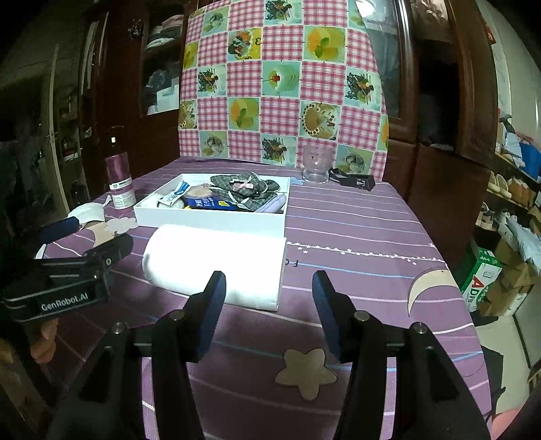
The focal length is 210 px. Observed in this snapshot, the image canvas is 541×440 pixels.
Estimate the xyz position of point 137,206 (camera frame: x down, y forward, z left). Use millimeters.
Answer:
(-31, 324, 236)

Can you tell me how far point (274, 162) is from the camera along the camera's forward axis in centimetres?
70.2

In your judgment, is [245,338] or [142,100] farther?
[142,100]

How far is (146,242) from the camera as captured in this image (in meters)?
0.291

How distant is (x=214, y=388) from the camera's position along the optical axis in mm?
121

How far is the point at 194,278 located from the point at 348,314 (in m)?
0.146

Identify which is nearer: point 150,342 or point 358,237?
point 150,342

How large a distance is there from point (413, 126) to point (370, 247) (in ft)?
1.679

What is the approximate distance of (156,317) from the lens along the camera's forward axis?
17.6 cm

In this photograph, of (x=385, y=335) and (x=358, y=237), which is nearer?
(x=385, y=335)

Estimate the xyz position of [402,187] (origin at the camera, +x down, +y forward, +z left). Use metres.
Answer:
(-0.123, 0.603, -0.465)

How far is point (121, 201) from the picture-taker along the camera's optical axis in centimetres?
37.4

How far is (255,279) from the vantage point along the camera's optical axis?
0.173m

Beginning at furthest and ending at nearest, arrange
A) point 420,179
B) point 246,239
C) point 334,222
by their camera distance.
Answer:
point 420,179 → point 334,222 → point 246,239

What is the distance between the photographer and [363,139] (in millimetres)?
553

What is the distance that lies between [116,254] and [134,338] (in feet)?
0.316

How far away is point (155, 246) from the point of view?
0.193 meters

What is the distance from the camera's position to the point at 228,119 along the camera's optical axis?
2.139 ft

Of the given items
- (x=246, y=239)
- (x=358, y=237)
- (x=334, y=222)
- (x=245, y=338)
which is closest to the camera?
(x=245, y=338)

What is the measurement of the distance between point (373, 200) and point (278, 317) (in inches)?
15.31

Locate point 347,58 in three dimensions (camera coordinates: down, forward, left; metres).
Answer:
(-0.453, 0.405, -0.220)

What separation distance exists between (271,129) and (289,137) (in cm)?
6.6

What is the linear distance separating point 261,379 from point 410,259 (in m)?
0.267
